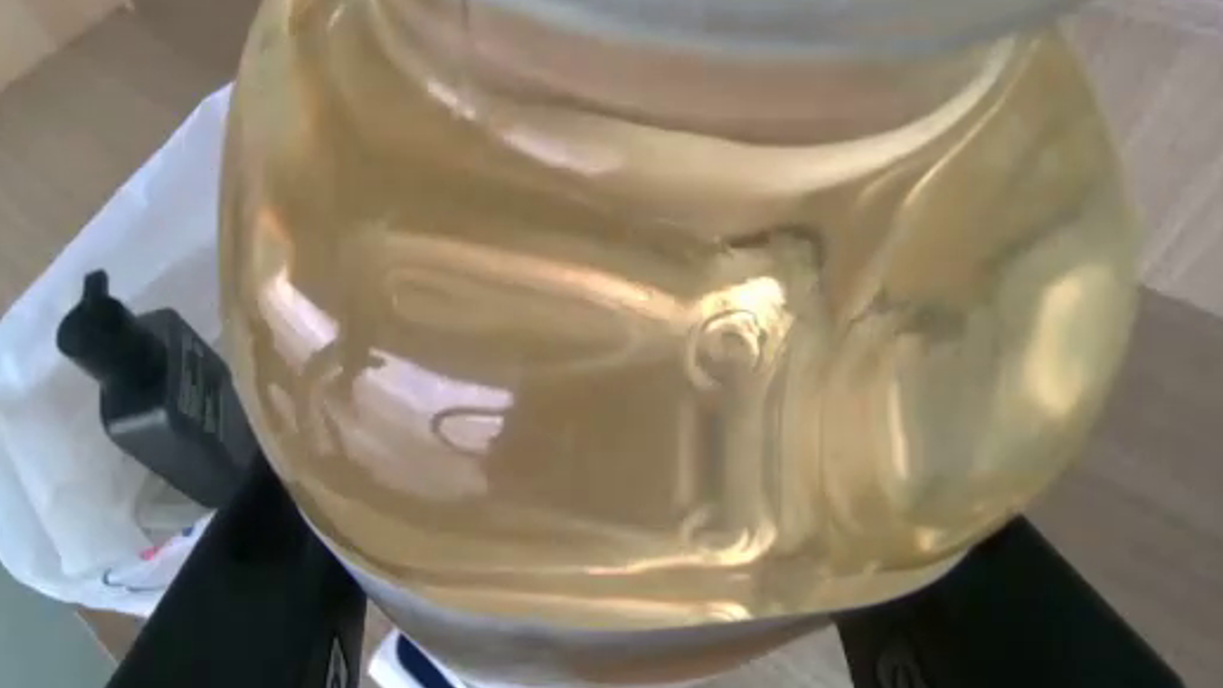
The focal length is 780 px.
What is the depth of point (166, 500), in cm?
40.3
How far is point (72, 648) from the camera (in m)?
1.10
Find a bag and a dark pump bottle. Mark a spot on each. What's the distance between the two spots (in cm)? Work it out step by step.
Bag: pixel (91, 528), depth ~ 38.3 cm
Dark pump bottle: pixel (169, 405), depth ~ 34.7 cm
Gap across the image ~ 8.4 cm
Depth gap = 38.3 - 34.7 = 3.6 cm
Total distance = sqrt(gap across the image**2 + depth gap**2) = sqrt(8.4**2 + 3.6**2) = 9.1 cm
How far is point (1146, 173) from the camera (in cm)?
33.4
